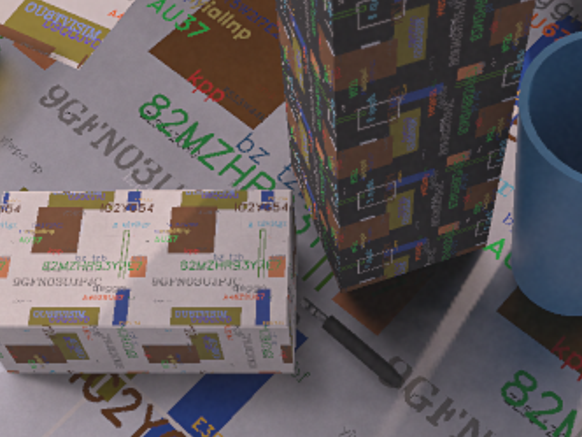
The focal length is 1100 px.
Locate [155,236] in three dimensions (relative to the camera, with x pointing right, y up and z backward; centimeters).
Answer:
(-5.1, -0.7, -42.0)

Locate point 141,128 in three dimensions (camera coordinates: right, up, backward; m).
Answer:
(-0.068, 0.040, -0.499)

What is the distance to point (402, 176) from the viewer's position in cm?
38.8

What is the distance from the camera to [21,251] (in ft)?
1.377

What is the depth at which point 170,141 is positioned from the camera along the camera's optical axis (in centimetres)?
49.5

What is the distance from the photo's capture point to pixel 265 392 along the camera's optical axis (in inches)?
17.07

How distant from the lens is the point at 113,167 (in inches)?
19.26

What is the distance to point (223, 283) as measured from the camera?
40.9 cm

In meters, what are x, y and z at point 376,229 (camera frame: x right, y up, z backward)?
(0.032, -0.004, -0.415)

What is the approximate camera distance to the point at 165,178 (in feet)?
1.592

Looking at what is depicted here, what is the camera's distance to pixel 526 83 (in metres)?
0.365

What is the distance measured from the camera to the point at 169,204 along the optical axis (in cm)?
42.7
